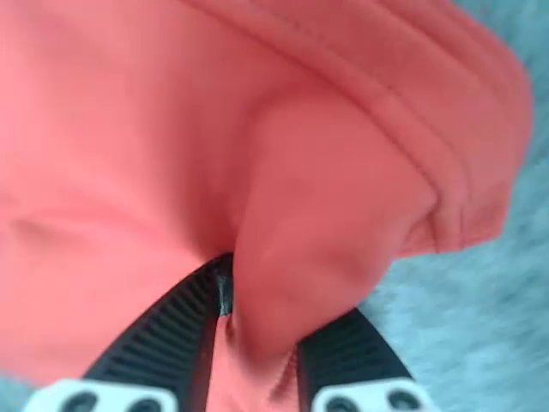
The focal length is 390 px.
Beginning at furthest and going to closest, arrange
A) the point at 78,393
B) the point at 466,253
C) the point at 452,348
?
the point at 452,348, the point at 466,253, the point at 78,393

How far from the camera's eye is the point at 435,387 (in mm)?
172

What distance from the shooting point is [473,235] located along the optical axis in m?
0.13

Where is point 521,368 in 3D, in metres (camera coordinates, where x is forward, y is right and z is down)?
(0.166, 0.103, 0.070)

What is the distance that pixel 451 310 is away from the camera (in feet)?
0.50

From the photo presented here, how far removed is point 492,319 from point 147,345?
0.432ft

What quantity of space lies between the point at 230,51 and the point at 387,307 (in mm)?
109

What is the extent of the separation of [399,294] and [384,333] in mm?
20

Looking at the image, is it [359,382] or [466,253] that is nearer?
[359,382]

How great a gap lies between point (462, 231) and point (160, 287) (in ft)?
0.36

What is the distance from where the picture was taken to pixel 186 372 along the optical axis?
8.4 cm

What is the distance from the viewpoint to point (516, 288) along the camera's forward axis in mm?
146

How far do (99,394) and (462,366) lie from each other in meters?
0.15

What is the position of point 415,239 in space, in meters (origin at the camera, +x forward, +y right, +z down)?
(0.125, 0.043, 0.011)

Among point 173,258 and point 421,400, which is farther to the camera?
point 173,258

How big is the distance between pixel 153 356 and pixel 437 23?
10.5 centimetres

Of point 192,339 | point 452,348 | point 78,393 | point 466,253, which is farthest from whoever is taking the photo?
point 452,348

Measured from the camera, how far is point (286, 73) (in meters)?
0.11

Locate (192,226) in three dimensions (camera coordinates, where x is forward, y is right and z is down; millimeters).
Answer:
(135, -32, 7)

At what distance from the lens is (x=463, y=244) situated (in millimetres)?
132

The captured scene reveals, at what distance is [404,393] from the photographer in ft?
0.25

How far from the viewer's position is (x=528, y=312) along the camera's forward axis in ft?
0.50

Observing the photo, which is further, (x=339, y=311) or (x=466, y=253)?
(x=466, y=253)
